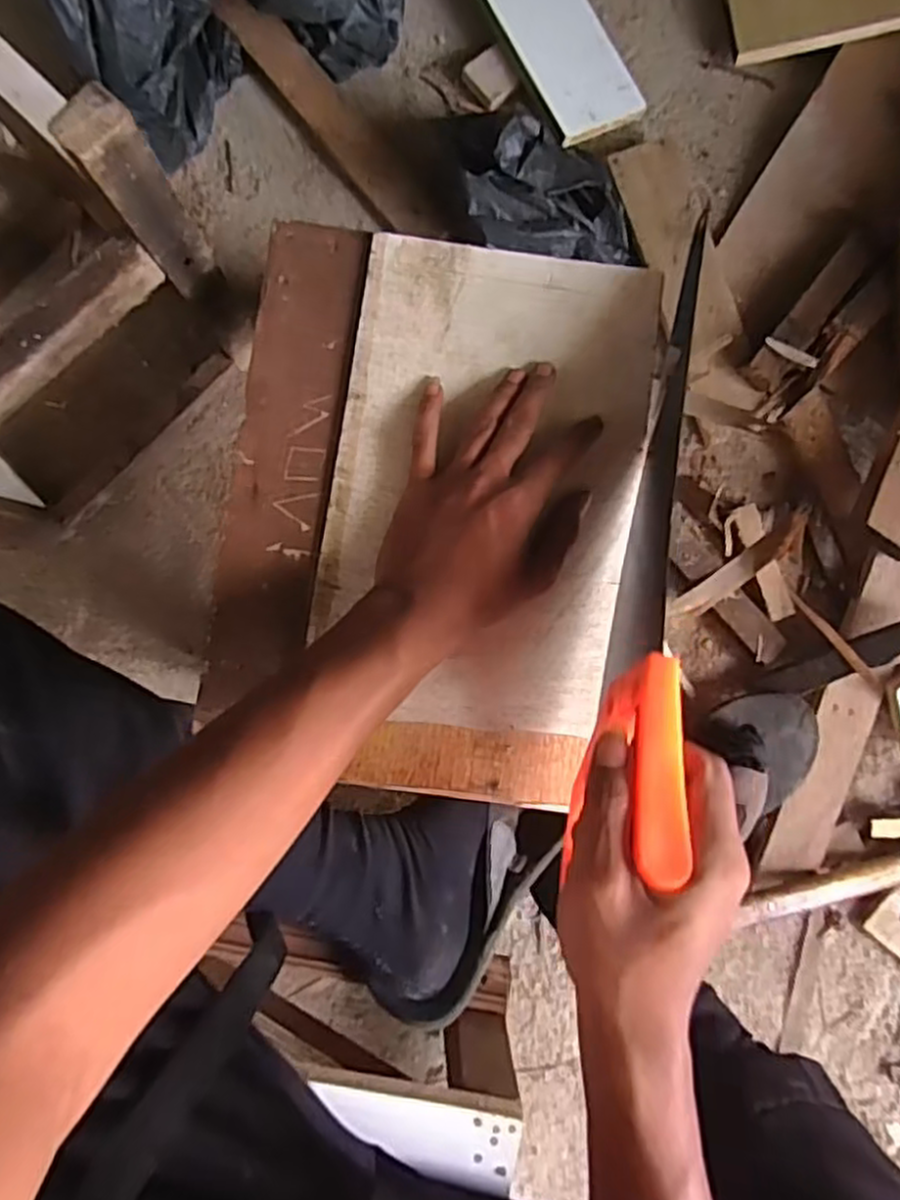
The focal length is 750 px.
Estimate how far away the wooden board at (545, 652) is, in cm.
45.4
